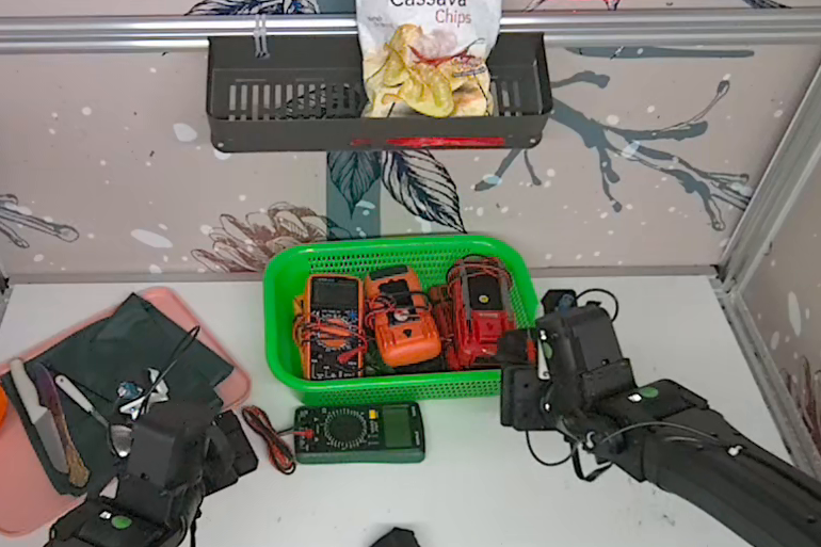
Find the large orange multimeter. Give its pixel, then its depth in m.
(405, 328), 1.045 m
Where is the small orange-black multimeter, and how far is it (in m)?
(329, 311), 1.059 m
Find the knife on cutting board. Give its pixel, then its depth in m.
(37, 388), 1.085 m
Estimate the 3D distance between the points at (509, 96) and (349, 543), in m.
0.584
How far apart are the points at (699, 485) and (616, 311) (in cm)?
22.5
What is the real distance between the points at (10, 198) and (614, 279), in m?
0.954
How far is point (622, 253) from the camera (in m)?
1.254
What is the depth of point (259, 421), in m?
1.035
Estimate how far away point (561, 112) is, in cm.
109.1
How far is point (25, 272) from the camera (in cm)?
127.1
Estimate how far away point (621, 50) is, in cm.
102.0
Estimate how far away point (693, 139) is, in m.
1.127
